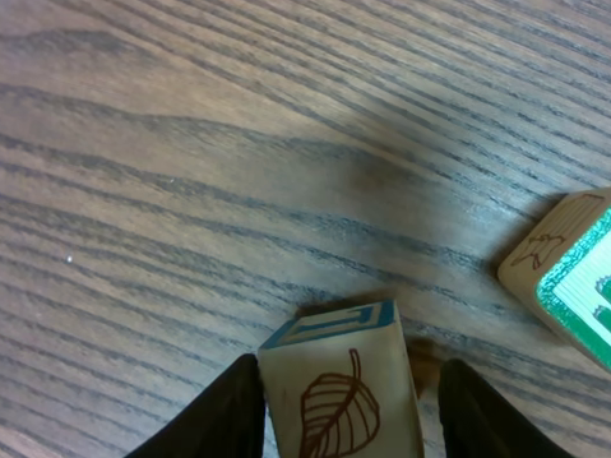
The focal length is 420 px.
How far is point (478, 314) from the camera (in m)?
0.111
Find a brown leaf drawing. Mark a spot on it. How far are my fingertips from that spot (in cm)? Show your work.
Where the fingertips would meet: at (361, 378), depth ≈ 9.5 cm
Brown leaf drawing: at (338, 405), depth ≈ 8.4 cm
Forward = object depth - fingertip depth = 8.4 - 9.5 = -1.1 cm
Right of the fingertips ≈ -0.5 cm
Down from the fingertips ≈ 0.2 cm
Distance = √(forward² + right² + down²) = √((-1.1)² + (-0.5)² + 0.2²) = 1.2 cm
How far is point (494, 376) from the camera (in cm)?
11.1
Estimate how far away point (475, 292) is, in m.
0.111
